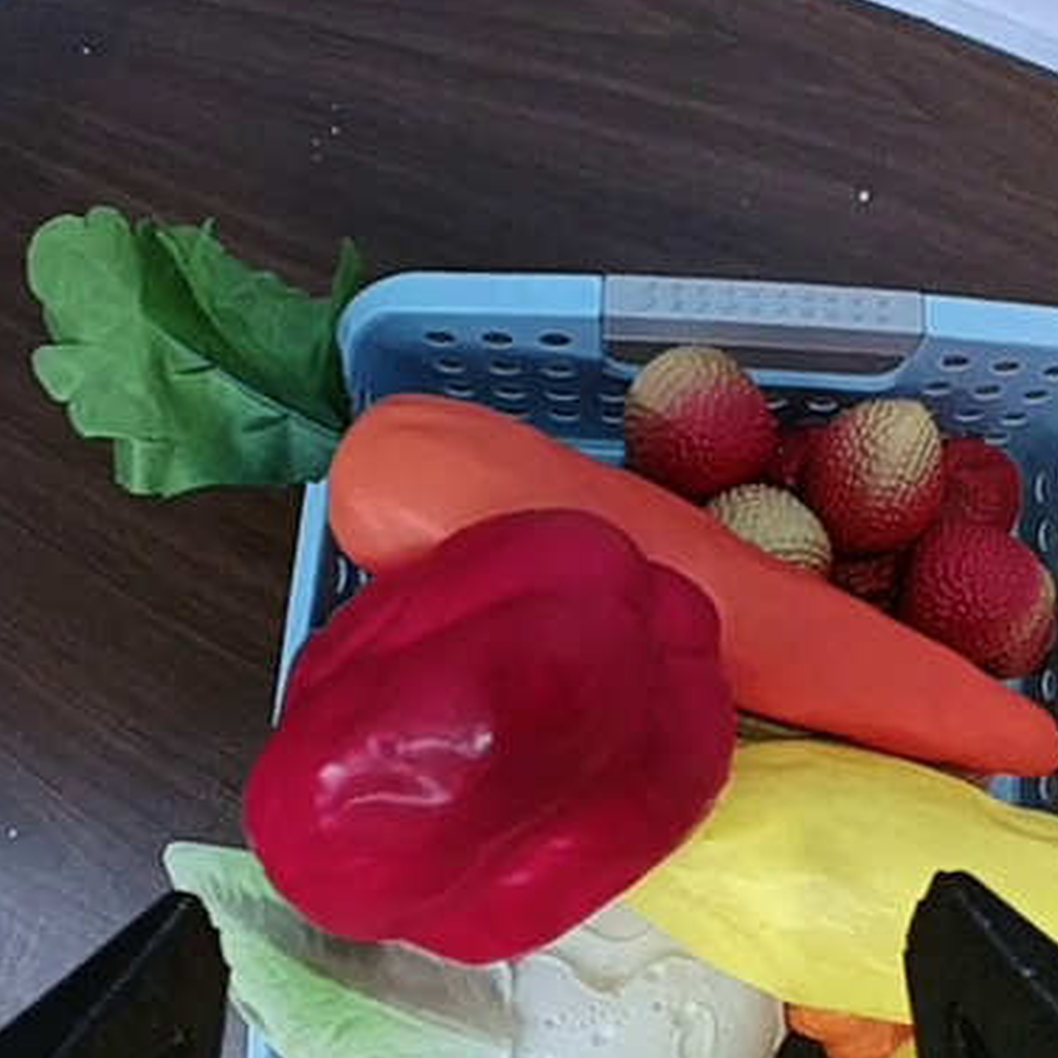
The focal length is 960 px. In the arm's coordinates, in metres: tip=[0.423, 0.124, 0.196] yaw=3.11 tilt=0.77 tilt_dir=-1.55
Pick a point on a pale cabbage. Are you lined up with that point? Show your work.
Pale cabbage: pixel (606, 1045)
Going straight down, the gripper lands at: (585, 880)
Error right in the picture ≈ 0.002 m
Error up in the picture ≈ -0.045 m
Picture right, in the arm's axes = (cos(yaw), sin(yaw)) = (cos(3.11), sin(3.11)) = (-1.000, 0.032)
Picture up, in the arm's axes = (-sin(yaw), cos(yaw)) = (-0.032, -1.000)
Move = error right * picture right + error up * picture up = 0.002 * (-1.000, 0.032) + (-0.045) * (-0.032, -1.000) = (-0.001, 0.045) m
New position = tip + move = (0.423, 0.124) + (-0.001, 0.045) = (0.422, 0.169) m
Distance to move = sqrt((-0.001)^2 + 0.045^2) = 0.045 m
Lined up (within 0.02 m)? 0.045 >= 0.02, so no
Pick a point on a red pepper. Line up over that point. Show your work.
Red pepper: pixel (493, 735)
Going straight down, the gripper lands at: (585, 880)
Error right in the picture ≈ -0.012 m
Error up in the picture ≈ 0.025 m
Picture right, in the arm's axes = (cos(yaw), sin(yaw)) = (cos(3.11), sin(3.11)) = (-1.000, 0.032)
Picture up, in the arm's axes = (-sin(yaw), cos(yaw)) = (-0.032, -1.000)
Move = error right * picture right + error up * picture up = -0.012 * (-1.000, 0.032) + 0.025 * (-0.032, -1.000) = (0.011, -0.025) m
New position = tip + move = (0.423, 0.124) + (0.011, -0.025) = (0.434, 0.099) m
Distance to move = sqrt(0.011^2 + (-0.025)^2) = 0.027 m
Already lined up (within 0.02 m)? 0.027 >= 0.02, so no
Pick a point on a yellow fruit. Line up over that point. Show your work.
Yellow fruit: pixel (873, 862)
Going straight down, the gripper lands at: (585, 880)
Error right in the picture ≈ 0.053 m
Error up in the picture ≈ -0.001 m
Picture right, in the arm's axes = (cos(yaw), sin(yaw)) = (cos(3.11), sin(3.11)) = (-1.000, 0.032)
Picture up, in the arm's axes = (-sin(yaw), cos(yaw)) = (-0.032, -1.000)
Move = error right * picture right + error up * picture up = 0.053 * (-1.000, 0.032) + (-0.001) * (-0.032, -1.000) = (-0.053, 0.003) m
New position = tip + move = (0.423, 0.124) + (-0.053, 0.003) = (0.370, 0.127) m
Distance to move = sqrt((-0.053)^2 + 0.003^2) = 0.053 m
Already lined up (within 0.02 m)? 0.053 >= 0.02, so no
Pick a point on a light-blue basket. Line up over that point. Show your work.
Light-blue basket: pixel (761, 313)
Going straight down, the gripper lands at: (585, 880)
Error right in the picture ≈ 0.043 m
Error up in the picture ≈ 0.121 m
Picture right, in the arm's axes = (cos(yaw), sin(yaw)) = (cos(3.11), sin(3.11)) = (-1.000, 0.032)
Picture up, in the arm's axes = (-sin(yaw), cos(yaw)) = (-0.032, -1.000)
Move = error right * picture right + error up * picture up = 0.043 * (-1.000, 0.032) + 0.121 * (-0.032, -1.000) = (-0.047, -0.120) m
New position = tip + move = (0.423, 0.124) + (-0.047, -0.120) = (0.376, 0.004) m
Distance to move = sqrt((-0.047)^2 + (-0.120)^2) = 0.129 m
Already lined up (within 0.02 m)? 0.129 >= 0.02, so no
